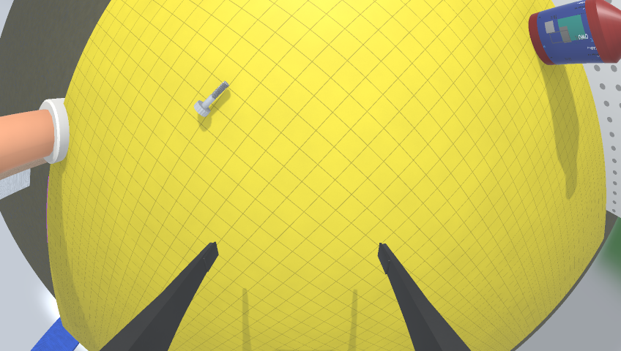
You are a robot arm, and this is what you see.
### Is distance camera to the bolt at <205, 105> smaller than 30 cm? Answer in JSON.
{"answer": true}

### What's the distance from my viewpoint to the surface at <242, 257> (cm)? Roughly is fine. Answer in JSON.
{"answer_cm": 22}

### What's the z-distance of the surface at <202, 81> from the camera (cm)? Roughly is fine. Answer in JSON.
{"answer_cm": 17}

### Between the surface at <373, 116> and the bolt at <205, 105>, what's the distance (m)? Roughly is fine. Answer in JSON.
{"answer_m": 0.14}

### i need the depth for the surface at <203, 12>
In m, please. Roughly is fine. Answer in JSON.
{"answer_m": 0.15}

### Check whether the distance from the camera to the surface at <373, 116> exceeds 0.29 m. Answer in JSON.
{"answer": false}

